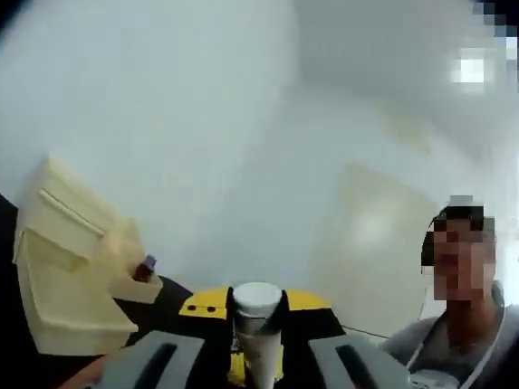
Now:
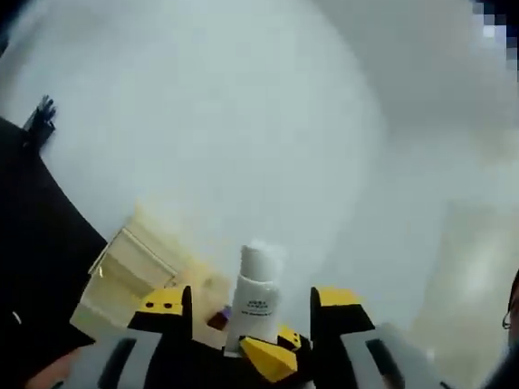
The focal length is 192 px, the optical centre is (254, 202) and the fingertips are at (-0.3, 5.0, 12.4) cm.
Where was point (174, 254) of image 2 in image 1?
[100, 209]
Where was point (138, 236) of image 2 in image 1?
[61, 199]
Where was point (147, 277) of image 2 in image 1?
[75, 244]
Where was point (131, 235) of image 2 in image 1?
[54, 199]
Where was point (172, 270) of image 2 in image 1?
[99, 229]
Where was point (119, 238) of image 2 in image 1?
[40, 205]
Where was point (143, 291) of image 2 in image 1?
[75, 261]
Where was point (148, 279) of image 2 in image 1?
[77, 247]
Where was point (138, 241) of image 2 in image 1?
[61, 204]
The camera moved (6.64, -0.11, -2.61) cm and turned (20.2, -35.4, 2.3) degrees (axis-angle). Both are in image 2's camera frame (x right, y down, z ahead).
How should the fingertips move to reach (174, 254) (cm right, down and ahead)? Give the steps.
Same point in image 1: (100, 209)
Lens distortion: too large to triangulate
Depth by eye ≈ 30.2 cm
Right of the camera ≈ -13.7 cm
Down from the camera ≈ 8.9 cm
Offset = (right, down, depth) − fingertips = (-13.7, 8.9, 30.2) − (-0.3, 5.0, 12.4) = (-13.4, 3.9, 17.8) cm
Would closing now pinch that exact spot? no
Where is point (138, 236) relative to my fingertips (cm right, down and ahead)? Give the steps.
Same point in image 1: (61, 199)
Lens distortion: too large to triangulate
Depth by eye ≈ 26.8 cm
Right of the camera ≈ -18.9 cm
Down from the camera ≈ 5.5 cm
Offset = (right, down, depth) − fingertips = (-18.9, 5.5, 26.8) − (-0.3, 5.0, 12.4) = (-18.6, 0.5, 14.4) cm
Would closing now pinch that exact spot? no
